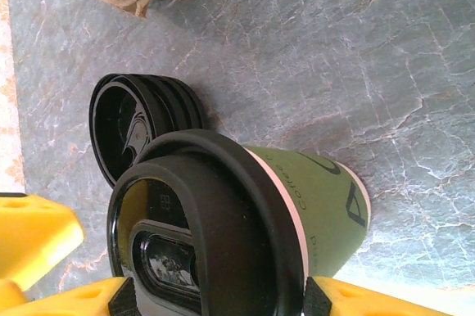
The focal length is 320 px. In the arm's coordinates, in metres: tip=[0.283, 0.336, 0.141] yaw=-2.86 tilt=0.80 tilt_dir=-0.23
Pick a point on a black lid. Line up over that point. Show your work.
Black lid: pixel (198, 247)
Where the gripper would land: (219, 291)
Gap right in the picture ≈ -0.002 m
Gap up in the picture ≈ 0.015 m
Picture right, in the arm's axes = (cos(yaw), sin(yaw)) = (cos(-2.86), sin(-2.86)) = (-0.961, -0.278)
Picture up, in the arm's axes = (-sin(yaw), cos(yaw)) = (0.278, -0.961)
Move = gap right × picture right + gap up × picture up = -0.002 × (-0.961, -0.278) + 0.015 × (0.278, -0.961) = (0.006, -0.014) m
Target = tip + move = (0.283, 0.336) + (0.006, -0.014) = (0.289, 0.322) m
Distance to move = √(0.006² + (-0.014)²) = 0.015 m
Lined up to begin with (within 0.02 m)? 0.015 < 0.02, so yes
